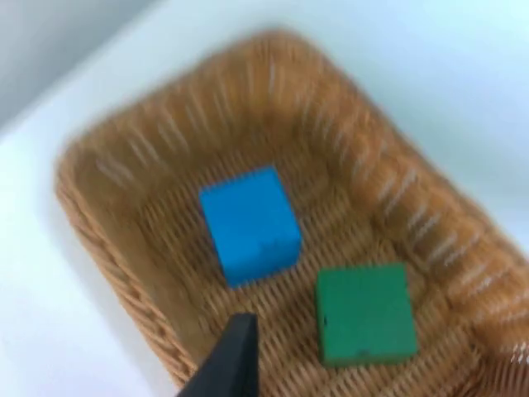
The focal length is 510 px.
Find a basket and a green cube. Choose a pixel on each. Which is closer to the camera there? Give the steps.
Basket: pixel (265, 102), depth ≈ 38.0 cm
Green cube: pixel (366, 327), depth ≈ 28.1 cm
Depths: 28.1 < 38.0
Answer: green cube
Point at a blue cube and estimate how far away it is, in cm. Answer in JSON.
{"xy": [250, 219], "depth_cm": 30.5}
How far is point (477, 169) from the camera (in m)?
0.388
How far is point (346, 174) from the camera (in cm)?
36.3
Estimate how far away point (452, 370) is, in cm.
32.1
